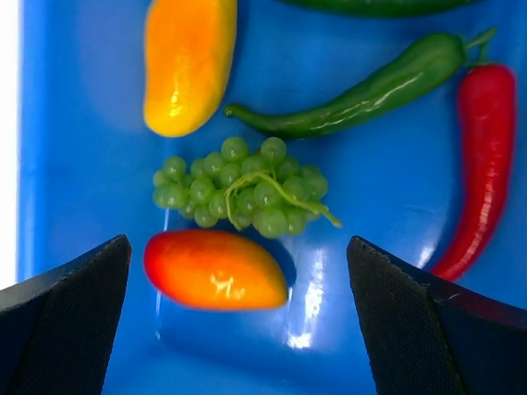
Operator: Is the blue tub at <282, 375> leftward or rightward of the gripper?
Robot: From what I can see, right.
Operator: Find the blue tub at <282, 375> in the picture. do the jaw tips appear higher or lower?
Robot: In the picture, the jaw tips appear higher than the blue tub at <282, 375>.
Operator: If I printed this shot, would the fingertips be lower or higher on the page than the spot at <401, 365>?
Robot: The fingertips are higher in the shot.
